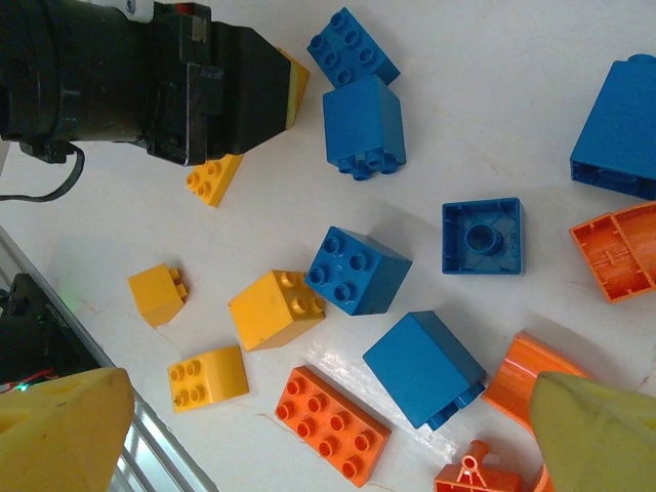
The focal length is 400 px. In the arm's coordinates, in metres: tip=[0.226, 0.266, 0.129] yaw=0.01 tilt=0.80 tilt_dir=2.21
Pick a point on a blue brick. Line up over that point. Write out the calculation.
Blue brick: at (424, 368)
Spot straight below the gripper: (439, 353)
Error right in the image: about -0.006 m
Error up in the image: about -0.007 m
Image right, in the arm's axes = (cos(yaw), sin(yaw)) = (cos(0.01), sin(0.01)) = (1.000, 0.010)
Image up, in the arm's axes = (-sin(yaw), cos(yaw)) = (-0.010, 1.000)
Move = error right * image right + error up * image up = -0.006 * (1.000, 0.010) + (-0.007) * (-0.010, 1.000) = (-0.006, -0.007) m
Goal = tip + move = (0.226, 0.266) + (-0.006, -0.007) = (0.220, 0.259) m
Length of the move = sqrt((-0.006)^2 + (-0.007)^2) = 0.009 m
Already lined up (within 0.02 m)? 0.009 < 0.02, so yes
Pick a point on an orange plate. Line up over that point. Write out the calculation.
Orange plate: at (346, 436)
Spot straight below the gripper: (439, 353)
Error right in the image: about -0.057 m
Error up in the image: about -0.048 m
Image right, in the arm's axes = (cos(yaw), sin(yaw)) = (cos(0.01), sin(0.01)) = (1.000, 0.010)
Image up, in the arm's axes = (-sin(yaw), cos(yaw)) = (-0.010, 1.000)
Move = error right * image right + error up * image up = -0.057 * (1.000, 0.010) + (-0.048) * (-0.010, 1.000) = (-0.057, -0.049) m
Goal = tip + move = (0.226, 0.266) + (-0.057, -0.049) = (0.169, 0.217) m
Length of the move = sqrt((-0.057)^2 + (-0.049)^2) = 0.075 m
Already lined up (within 0.02 m)? 0.075 >= 0.02, so no
